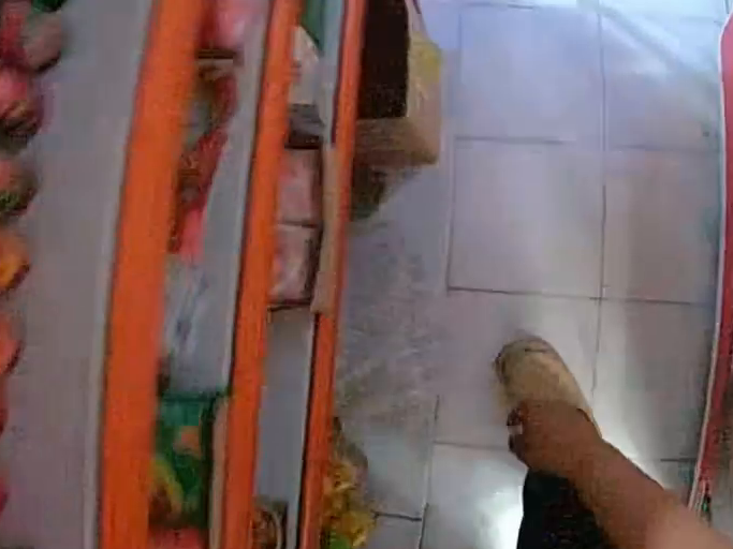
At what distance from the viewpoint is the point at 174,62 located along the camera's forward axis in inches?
16.67

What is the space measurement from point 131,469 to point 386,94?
0.692m

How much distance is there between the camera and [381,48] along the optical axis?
0.931 m

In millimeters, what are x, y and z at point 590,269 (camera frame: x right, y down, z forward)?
(433, -9, 1229)

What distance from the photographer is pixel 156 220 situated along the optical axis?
0.416 m

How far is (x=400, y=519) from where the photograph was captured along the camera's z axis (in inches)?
45.75

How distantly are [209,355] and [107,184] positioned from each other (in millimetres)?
212

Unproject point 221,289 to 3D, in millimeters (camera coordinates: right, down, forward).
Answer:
(-127, 14, 571)

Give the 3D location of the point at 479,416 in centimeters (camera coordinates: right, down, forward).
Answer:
(21.8, 27.1, 123.4)

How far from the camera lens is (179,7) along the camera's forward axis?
0.424m

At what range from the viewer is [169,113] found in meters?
0.422

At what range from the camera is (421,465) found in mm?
1179

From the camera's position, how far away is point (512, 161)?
4.201ft

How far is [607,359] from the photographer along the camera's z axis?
120.6 centimetres
